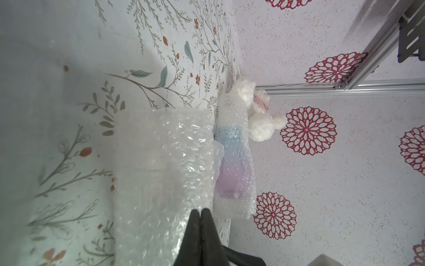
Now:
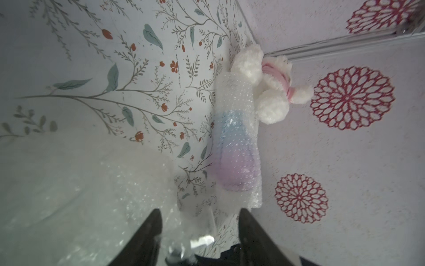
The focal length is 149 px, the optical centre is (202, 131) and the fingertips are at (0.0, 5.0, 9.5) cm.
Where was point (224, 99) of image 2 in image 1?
[227, 115]
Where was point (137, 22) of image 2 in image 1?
[182, 38]
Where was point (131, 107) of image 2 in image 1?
[170, 105]
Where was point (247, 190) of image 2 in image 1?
[247, 195]
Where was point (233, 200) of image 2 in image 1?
[234, 206]
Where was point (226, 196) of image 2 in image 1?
[227, 202]
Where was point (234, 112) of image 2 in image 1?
[236, 127]
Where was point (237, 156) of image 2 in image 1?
[238, 165]
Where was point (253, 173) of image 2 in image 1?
[251, 181]
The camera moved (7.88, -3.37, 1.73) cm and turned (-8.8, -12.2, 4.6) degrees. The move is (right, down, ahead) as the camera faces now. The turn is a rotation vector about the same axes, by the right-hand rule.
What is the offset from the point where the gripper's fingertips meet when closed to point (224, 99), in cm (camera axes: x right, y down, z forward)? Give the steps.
Same point in image 1: (227, 115)
Lens distortion: small
With the camera's turn undone = (227, 115) rotated by (8.8, 12.2, -4.6) degrees = (260, 86)
Parallax in x = 260 − 224 = 36 px
Pixels from centre = 260 − 202 = 58 px
Depth = (focal length × move right − pixels from centre × move ahead) ÷ parallax = (149 × 7.88 − 58 × 1.73) ÷ 36 = (1174.12 − 100.34) ÷ 36 = 1073.78 ÷ 36 = 29.8 cm
Right of the camera ≈ 4.3 cm
Down from the camera ≈ -6.1 cm
Offset = (right, down, depth) − fingertips = (4.3, -6.1, 29.8) − (0.0, 5.0, 9.5) = (4.3, -11.1, 20.3) cm
Between the fingers? no
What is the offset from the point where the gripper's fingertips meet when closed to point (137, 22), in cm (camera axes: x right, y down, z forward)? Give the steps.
Same point in image 1: (182, 38)
Lens distortion: small
With the camera's turn undone = (182, 38) rotated by (8.8, 12.2, -4.6) degrees = (204, 5)
Parallax in x = 204 − 137 = 67 px
Pixels from centre = 204 − 202 = 2 px
Depth = (focal length × move right − pixels from centre × move ahead) ÷ parallax = (149 × 7.88 − 2 × 1.73) ÷ 67 = (1174.12 − 3.46) ÷ 67 = 1170.66 ÷ 67 = 17.5 cm
Right of the camera ≈ -7.6 cm
Down from the camera ≈ -12.0 cm
Offset = (right, down, depth) − fingertips = (-7.6, -12.0, 17.5) − (0.0, 5.0, 9.5) = (-7.6, -17.0, 8.0) cm
Between the fingers? no
